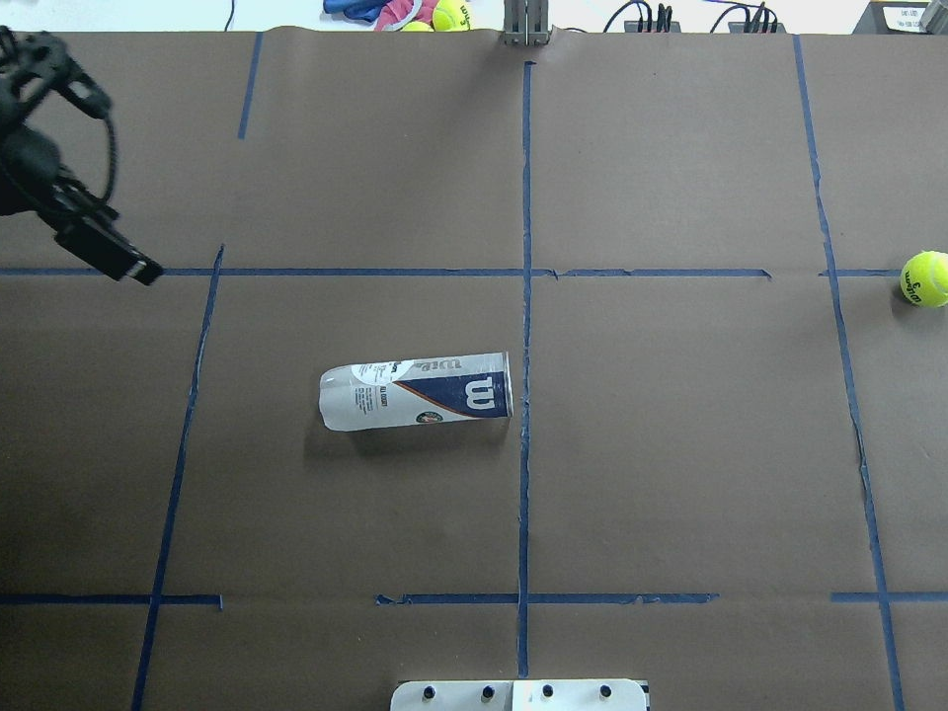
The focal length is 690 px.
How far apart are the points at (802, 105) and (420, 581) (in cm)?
82.7
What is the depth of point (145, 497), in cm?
79.2
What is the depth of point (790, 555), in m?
0.78
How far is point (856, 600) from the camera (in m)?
0.76
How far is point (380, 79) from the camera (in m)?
1.01
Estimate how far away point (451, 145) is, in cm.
96.5
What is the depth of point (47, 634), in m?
0.74
